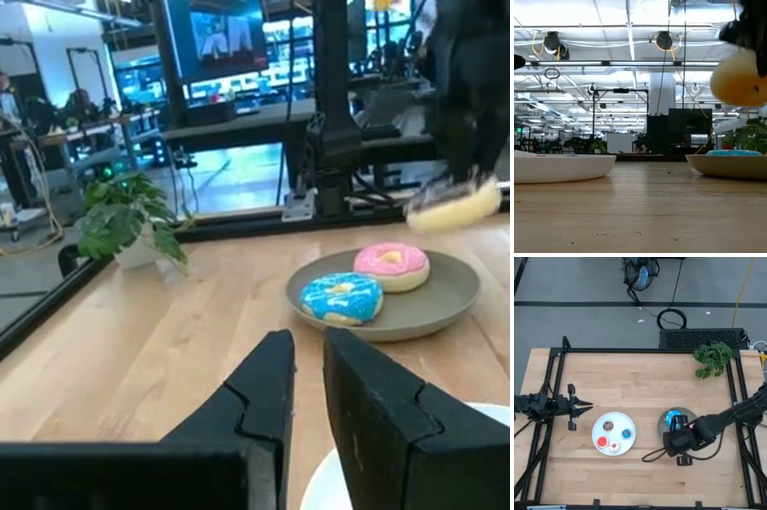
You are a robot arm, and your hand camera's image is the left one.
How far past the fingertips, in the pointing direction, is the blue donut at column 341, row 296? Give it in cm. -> 31.0 cm
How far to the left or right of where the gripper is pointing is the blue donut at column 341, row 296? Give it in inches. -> 2.7 in right
